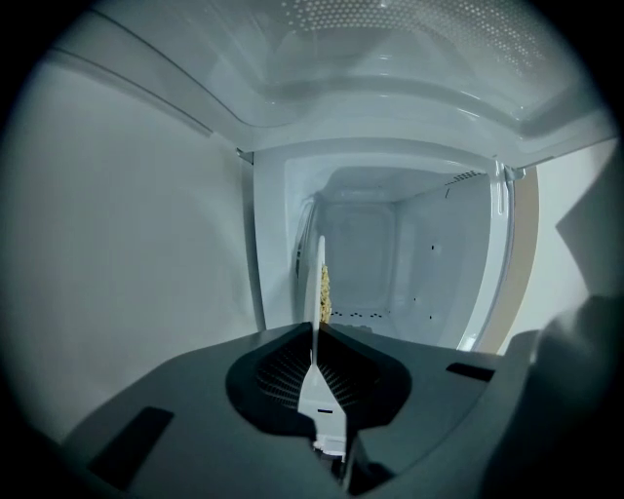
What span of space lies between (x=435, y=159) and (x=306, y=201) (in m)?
0.139

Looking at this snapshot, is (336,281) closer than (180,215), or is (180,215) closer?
(180,215)

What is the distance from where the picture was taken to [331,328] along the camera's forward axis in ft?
0.305

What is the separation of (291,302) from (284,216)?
80 mm

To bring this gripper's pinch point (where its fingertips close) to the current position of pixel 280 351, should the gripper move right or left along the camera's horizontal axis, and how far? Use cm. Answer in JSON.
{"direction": "left", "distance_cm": 2.4}

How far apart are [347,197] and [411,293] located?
243 mm

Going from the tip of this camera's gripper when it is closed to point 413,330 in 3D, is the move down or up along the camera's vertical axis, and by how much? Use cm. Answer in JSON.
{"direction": "down", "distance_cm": 10.5}

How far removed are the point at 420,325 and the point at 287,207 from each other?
11.53 inches

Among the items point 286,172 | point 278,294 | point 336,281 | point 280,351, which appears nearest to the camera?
point 280,351

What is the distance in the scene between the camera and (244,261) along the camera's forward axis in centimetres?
13.4

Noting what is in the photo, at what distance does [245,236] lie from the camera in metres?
0.135

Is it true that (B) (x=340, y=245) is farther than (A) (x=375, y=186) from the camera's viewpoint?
Yes

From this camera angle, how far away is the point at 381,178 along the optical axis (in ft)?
0.646

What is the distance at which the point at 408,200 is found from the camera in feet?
0.848

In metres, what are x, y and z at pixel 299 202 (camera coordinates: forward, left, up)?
(0.152, 0.012, 0.050)

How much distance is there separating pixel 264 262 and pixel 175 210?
0.079 m

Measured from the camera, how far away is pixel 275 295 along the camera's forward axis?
0.439 ft

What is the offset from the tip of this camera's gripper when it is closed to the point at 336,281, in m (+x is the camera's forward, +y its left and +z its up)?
(0.257, -0.057, -0.029)

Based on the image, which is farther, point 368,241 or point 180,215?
point 368,241

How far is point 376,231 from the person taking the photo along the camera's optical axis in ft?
1.079

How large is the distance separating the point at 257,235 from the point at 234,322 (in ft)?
0.264

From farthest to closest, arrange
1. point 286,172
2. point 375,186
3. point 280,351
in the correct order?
point 375,186, point 286,172, point 280,351

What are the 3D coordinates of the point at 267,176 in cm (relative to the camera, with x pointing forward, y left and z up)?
(11.0, 3.5, 5.8)

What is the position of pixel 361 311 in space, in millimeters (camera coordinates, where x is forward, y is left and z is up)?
(358, -130, -163)

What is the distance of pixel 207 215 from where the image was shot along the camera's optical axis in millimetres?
93

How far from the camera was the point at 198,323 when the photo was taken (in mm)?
80

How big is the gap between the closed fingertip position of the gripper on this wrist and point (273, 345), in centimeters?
4.9
